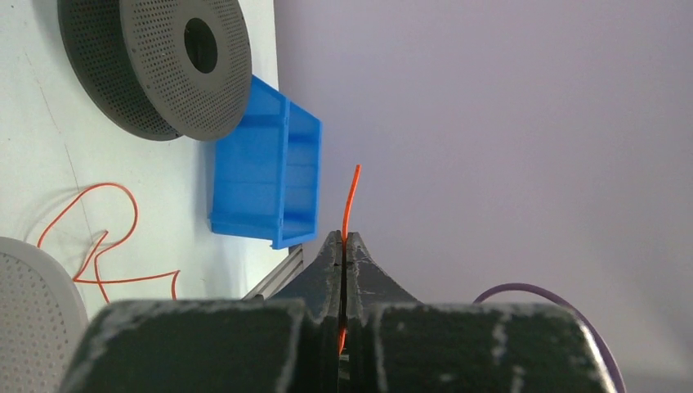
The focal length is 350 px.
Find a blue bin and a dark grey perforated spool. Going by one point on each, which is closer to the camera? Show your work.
Blue bin: pixel (268, 153), depth ≈ 47.8 cm
Dark grey perforated spool: pixel (159, 51), depth ≈ 31.2 cm
Depths: 31.2 < 47.8
Closer: dark grey perforated spool
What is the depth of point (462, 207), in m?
0.72
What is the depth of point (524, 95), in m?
0.64
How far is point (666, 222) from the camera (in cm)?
62.5
